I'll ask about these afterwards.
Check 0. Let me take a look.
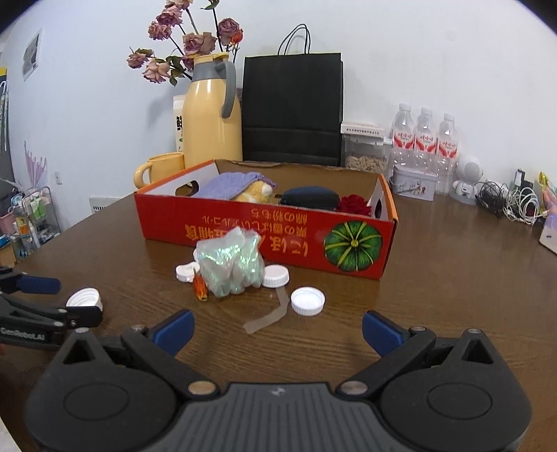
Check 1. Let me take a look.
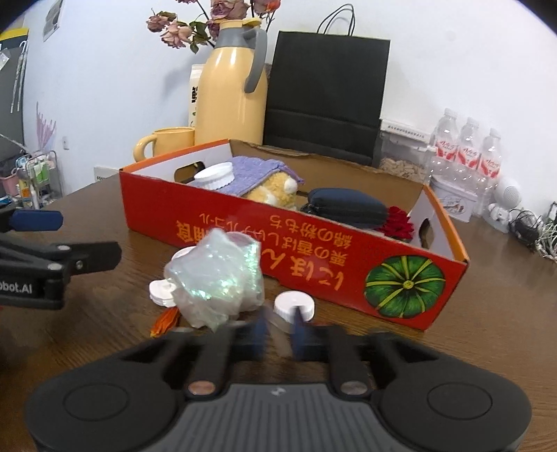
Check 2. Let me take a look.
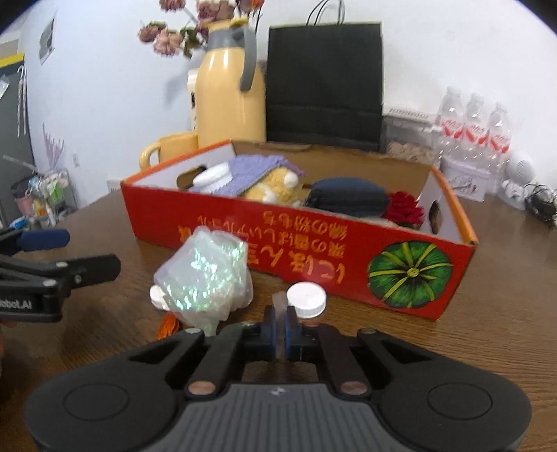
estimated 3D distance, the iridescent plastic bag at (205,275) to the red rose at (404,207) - 235mm
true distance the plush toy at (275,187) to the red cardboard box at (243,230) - 85mm
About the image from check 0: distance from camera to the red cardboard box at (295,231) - 261mm
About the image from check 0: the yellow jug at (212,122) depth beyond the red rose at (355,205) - 108mm
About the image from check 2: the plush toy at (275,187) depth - 259mm
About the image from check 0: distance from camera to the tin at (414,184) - 523mm
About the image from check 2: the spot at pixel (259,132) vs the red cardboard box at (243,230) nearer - the red cardboard box at (243,230)
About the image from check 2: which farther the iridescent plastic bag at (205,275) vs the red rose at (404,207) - the red rose
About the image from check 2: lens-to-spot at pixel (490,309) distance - 172mm
